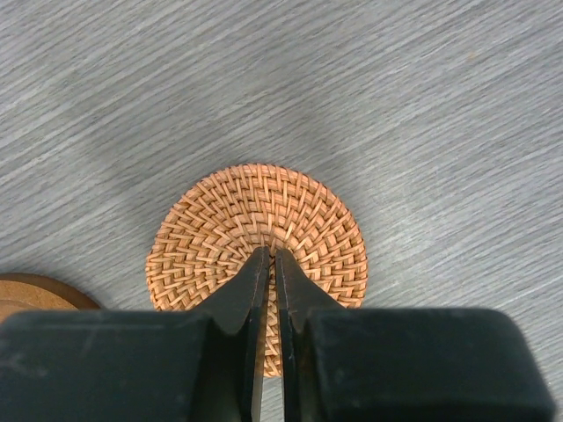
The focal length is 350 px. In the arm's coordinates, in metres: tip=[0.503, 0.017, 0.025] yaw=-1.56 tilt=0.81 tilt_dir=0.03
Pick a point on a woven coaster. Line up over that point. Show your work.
Woven coaster: pixel (243, 208)
Spot straight below the gripper: (272, 255)
Gap right in the picture ≈ -0.013 m
Gap up in the picture ≈ 0.020 m
Picture right, in the arm's axes = (cos(yaw), sin(yaw)) = (cos(-1.56), sin(-1.56)) = (0.011, -1.000)
Picture up, in the arm's axes = (-sin(yaw), cos(yaw)) = (1.000, 0.011)
Move = gap right × picture right + gap up × picture up = -0.013 × (0.011, -1.000) + 0.020 × (1.000, 0.011) = (0.020, 0.013) m
Target = tip + move = (0.503, 0.017) + (0.020, 0.013) = (0.523, 0.030) m
Distance to move = √(0.020² + 0.013²) = 0.024 m
Already lined up (within 0.02 m)? 0.024 ≥ 0.02, so no
